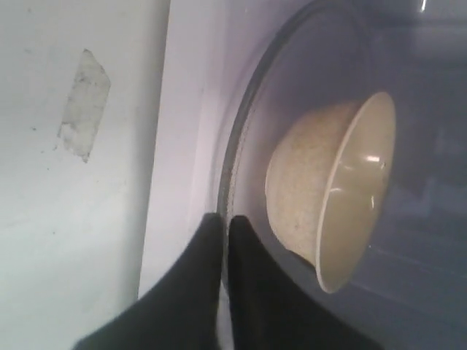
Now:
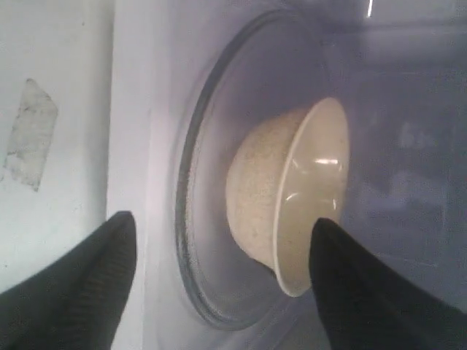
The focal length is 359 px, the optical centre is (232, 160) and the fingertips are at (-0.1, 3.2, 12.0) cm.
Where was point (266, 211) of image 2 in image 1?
[311, 204]
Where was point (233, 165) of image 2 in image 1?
[276, 153]
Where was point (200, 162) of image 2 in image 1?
[244, 149]
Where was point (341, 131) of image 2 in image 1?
[388, 128]
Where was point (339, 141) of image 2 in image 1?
[384, 138]
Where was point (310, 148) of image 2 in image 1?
[356, 143]
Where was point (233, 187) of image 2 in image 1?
[276, 176]
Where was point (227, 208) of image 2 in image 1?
[267, 197]
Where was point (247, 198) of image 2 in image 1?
[291, 189]
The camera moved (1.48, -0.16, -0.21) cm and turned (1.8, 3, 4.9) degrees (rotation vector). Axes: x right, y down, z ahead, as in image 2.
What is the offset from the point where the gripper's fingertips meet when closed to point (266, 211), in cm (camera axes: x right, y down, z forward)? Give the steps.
Same point in image 1: (311, 204)
Lens distortion: small
Without the rotation = (311, 204) rotated by (-1.8, -3, -4.9) degrees = (296, 209)
Shift in x = 296 - 266 = 30 px
Pixels from centre = 296 - 232 = 64 px
Depth = (focal length * move right - pixels from centre * move ahead) / shift = (359 * 1.48 - 64 * (-0.21)) / 30 = (531.32 - (-13.44)) / 30 = 544.76 / 30 = 18.2 cm
Right of the camera = (x - centre x) * depth / focal length = (266 - 232) * 18.2 / 359 = 1.7 cm
Down from the camera = (y - centre y) * depth / focal length = (211 - 160) * 18.2 / 359 = 2.6 cm
From the fingertips = (right, down, depth) - fingertips = (1.7, 2.6, 18.2) - (-0.1, 3.2, 12.0) = (1.8, -0.6, 6.2) cm
Would closing now pinch that exact spot? no
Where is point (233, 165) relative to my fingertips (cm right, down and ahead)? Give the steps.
Same point in image 1: (276, 153)
Lens distortion: small
Without the rotation = (276, 153) rotated by (-1.8, -3, -4.9) degrees = (257, 161)
Shift in x = 257 - 233 = 24 px
Pixels from centre = 257 - 232 = 25 px
Depth = (focal length * move right - pixels from centre * move ahead) / shift = (359 * 1.48 - 25 * (-0.21)) / 24 = (531.32 - (-5.25)) / 24 = 536.57 / 24 = 22.4 cm
Right of the camera = (x - centre x) * depth / focal length = (233 - 232) * 22.4 / 359 = 0.1 cm
Down from the camera = (y - centre y) * depth / focal length = (165 - 160) * 22.4 / 359 = 0.3 cm
From the fingertips = (right, down, depth) - fingertips = (0.1, 0.3, 22.4) - (-0.1, 3.2, 12.0) = (0.2, -2.9, 10.4) cm
Would closing now pinch that exact spot? no
